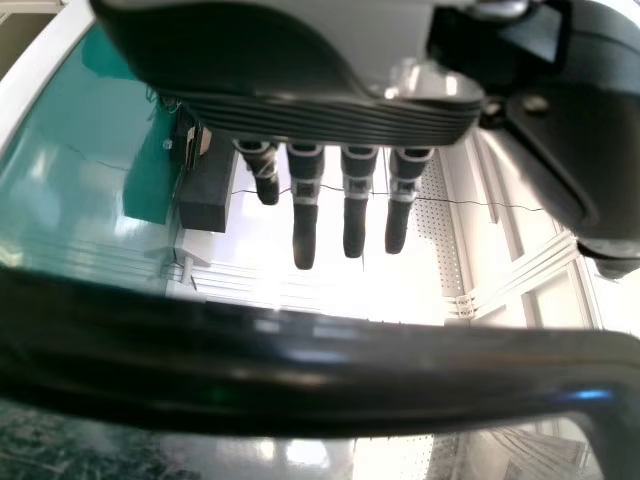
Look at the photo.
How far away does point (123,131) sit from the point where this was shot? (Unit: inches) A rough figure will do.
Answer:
14
